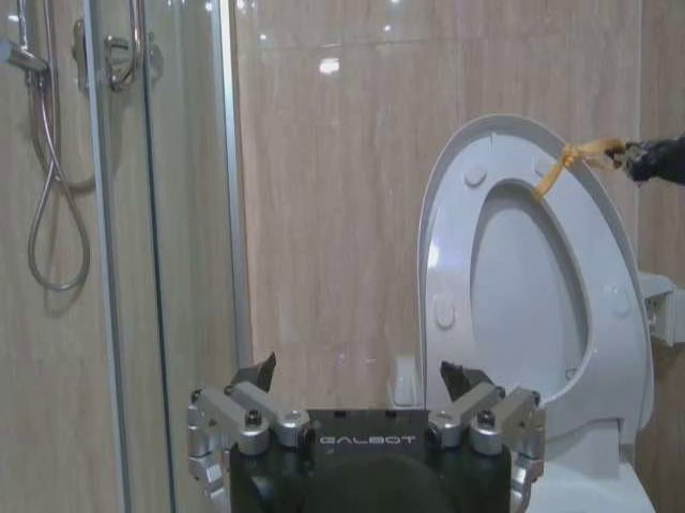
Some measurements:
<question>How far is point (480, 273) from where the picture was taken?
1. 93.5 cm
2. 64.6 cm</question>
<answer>2</answer>
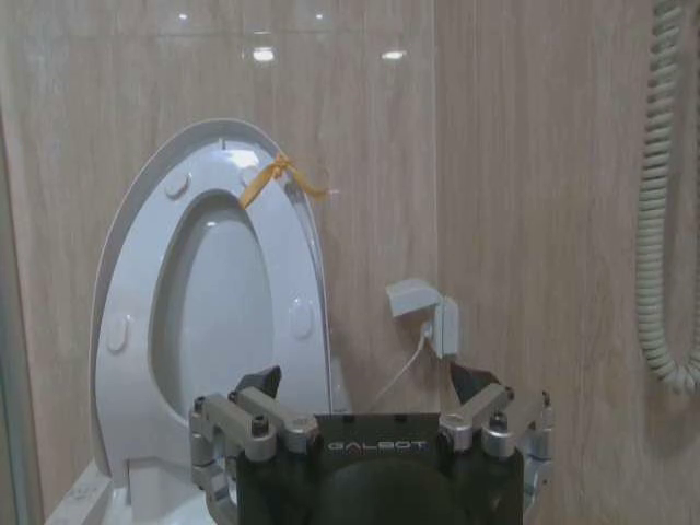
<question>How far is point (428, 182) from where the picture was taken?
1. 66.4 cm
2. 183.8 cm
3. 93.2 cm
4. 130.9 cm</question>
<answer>3</answer>
